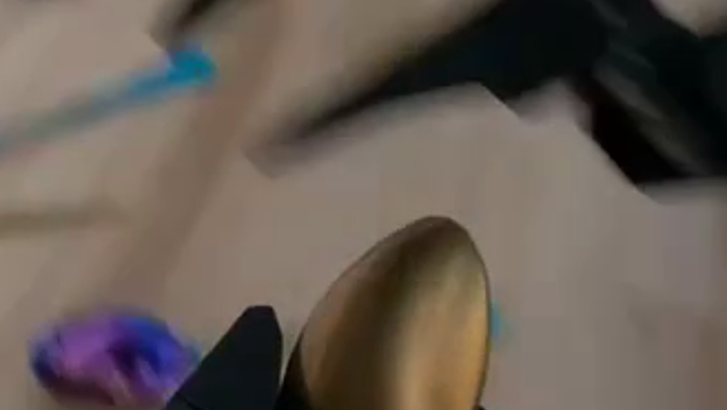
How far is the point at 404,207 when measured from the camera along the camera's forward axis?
0.367 metres

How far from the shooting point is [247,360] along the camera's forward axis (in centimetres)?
8.4

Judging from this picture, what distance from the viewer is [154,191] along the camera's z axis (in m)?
0.340

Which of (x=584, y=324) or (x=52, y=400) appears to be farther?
(x=584, y=324)

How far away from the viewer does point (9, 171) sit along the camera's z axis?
328 millimetres

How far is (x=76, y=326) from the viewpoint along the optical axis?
27.1cm

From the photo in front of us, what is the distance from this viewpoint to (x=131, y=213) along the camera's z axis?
330 mm

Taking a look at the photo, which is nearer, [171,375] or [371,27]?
[171,375]

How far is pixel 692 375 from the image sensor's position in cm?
35.2

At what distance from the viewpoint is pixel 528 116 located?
41.9cm

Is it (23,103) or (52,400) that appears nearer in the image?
(52,400)

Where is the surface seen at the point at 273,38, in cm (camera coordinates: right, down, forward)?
(-5.3, -9.5, 41.2)

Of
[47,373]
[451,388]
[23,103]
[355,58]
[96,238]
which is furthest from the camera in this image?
[355,58]

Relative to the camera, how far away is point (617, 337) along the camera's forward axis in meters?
0.354

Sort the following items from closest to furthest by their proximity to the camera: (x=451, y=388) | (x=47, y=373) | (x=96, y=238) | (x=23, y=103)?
(x=451, y=388) < (x=47, y=373) < (x=96, y=238) < (x=23, y=103)

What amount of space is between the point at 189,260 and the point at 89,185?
0.209 ft

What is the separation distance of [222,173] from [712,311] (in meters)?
0.246

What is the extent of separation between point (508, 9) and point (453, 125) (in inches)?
9.58

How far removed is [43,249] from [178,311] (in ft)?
0.229

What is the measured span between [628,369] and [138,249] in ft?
0.755

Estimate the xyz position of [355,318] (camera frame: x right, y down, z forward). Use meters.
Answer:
(-0.001, 0.012, 0.077)

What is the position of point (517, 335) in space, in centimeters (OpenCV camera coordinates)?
(6.8, 6.0, 34.3)
